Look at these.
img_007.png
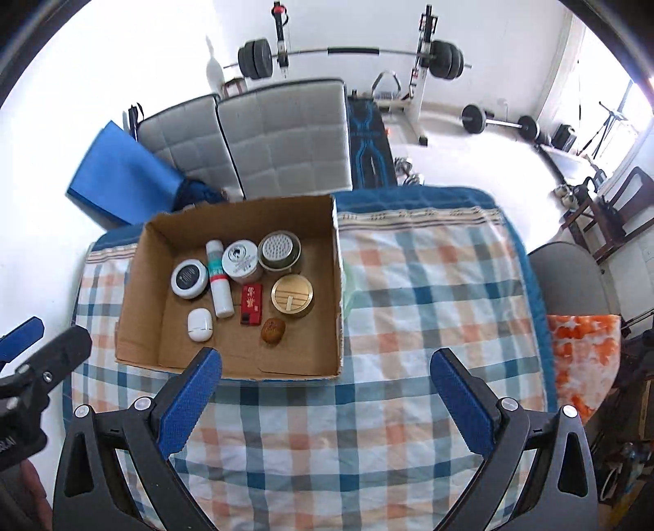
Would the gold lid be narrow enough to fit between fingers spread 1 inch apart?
Nope
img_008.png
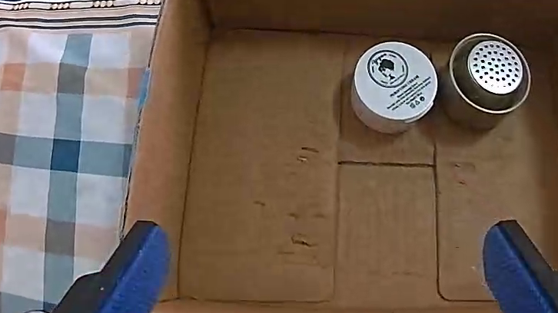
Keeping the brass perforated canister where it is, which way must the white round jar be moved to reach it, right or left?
Right
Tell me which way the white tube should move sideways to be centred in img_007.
Right
